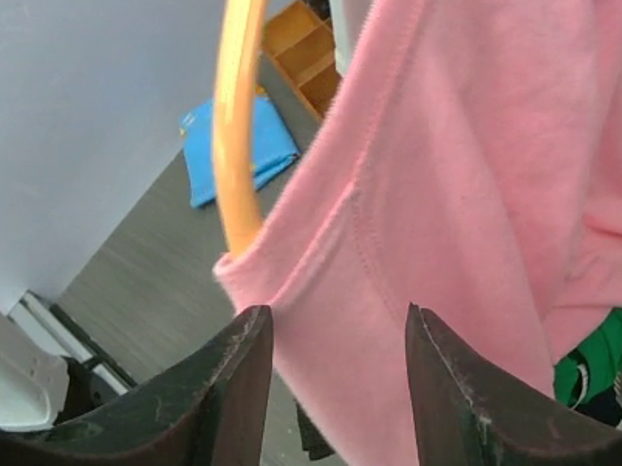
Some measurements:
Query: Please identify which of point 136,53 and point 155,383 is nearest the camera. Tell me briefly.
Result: Going with point 155,383.
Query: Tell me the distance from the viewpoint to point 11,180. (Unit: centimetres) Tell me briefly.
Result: 82.4 cm or so.
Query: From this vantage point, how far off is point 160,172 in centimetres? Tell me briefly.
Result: Looks like 90.3 cm.
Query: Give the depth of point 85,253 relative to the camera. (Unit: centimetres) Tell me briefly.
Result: 93.4 cm or so.
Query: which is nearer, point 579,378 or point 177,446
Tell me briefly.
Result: Point 177,446, by the look of it.
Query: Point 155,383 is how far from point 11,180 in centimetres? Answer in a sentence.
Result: I'd say 82.2 cm.
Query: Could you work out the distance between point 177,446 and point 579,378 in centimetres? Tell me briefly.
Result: Looks like 35.5 cm.
